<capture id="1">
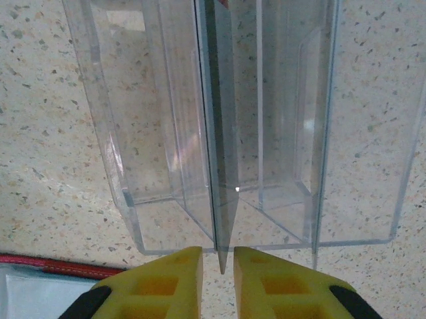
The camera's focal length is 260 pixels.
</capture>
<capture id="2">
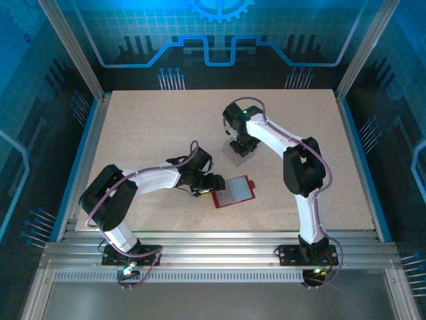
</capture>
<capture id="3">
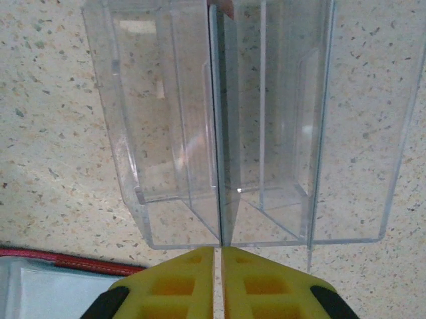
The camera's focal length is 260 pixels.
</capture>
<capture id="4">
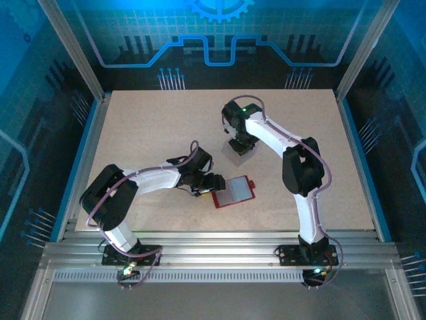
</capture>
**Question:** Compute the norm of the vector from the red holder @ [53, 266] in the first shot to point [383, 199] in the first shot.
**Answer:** Approx. 21.3 cm

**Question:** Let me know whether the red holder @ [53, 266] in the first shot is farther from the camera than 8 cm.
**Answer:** Yes

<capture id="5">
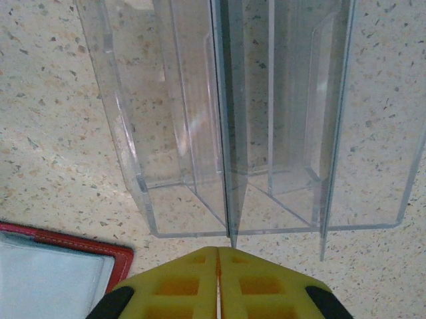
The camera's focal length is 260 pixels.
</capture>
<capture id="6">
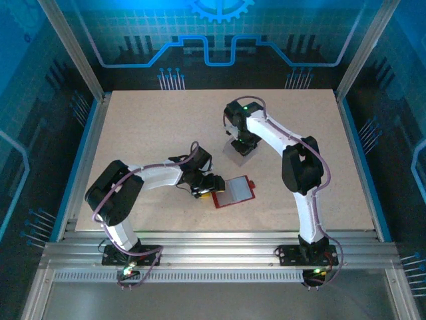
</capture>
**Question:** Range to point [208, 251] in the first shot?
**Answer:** Approx. 16.9 cm

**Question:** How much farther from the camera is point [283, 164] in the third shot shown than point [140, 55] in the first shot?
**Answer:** 3.9 cm

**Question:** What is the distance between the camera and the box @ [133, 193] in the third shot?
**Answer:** Approx. 15.3 cm

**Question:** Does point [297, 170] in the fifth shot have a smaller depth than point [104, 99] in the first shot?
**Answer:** No

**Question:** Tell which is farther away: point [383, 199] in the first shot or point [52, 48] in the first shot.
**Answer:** Point [383, 199] in the first shot

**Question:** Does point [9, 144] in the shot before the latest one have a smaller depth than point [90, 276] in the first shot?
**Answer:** Yes

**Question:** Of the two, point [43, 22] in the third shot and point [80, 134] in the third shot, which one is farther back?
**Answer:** Point [80, 134] in the third shot

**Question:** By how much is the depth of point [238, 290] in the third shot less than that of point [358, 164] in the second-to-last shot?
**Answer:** 10.3 cm

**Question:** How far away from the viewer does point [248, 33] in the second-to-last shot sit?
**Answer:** Approx. 12.3 cm

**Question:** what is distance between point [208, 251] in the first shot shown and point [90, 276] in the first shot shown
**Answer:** Approx. 7.3 cm

